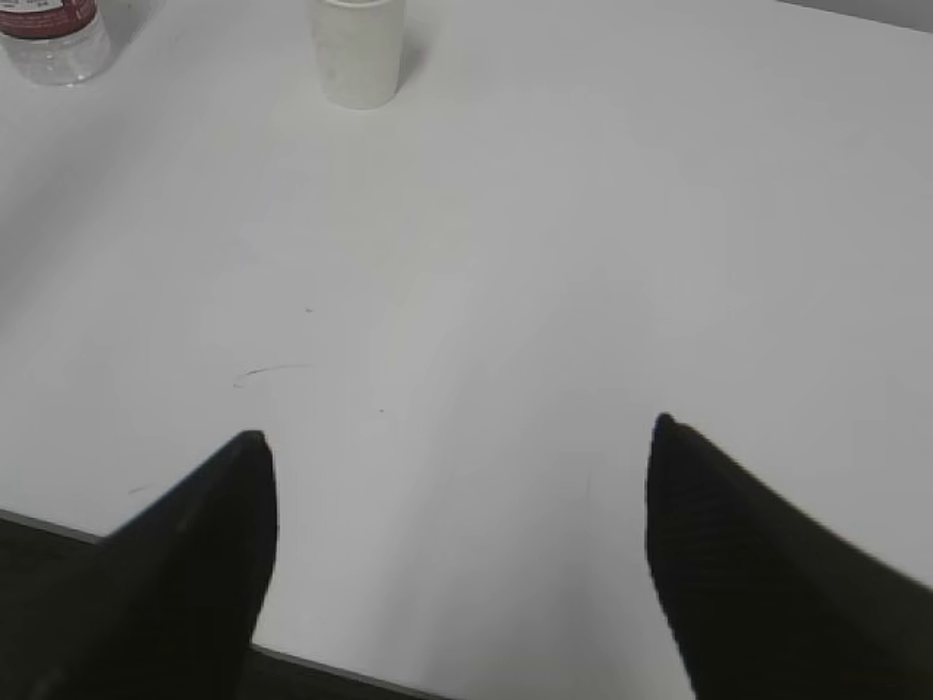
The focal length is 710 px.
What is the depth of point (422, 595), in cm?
29.7
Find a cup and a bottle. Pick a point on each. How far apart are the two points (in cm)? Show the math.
Cup: pixel (357, 35), depth: about 43.5 cm
Bottle: pixel (56, 43), depth: about 44.0 cm
Offset across the image: about 18.5 cm
Depth offset = 44.0 - 43.5 = 0.5 cm
Total distance = sqrt(offset across the image^2 + depth offset^2) = sqrt(18.5^2 + 0.5^2) = 18.5 cm
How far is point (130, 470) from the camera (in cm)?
31.6
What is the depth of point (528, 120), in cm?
48.4
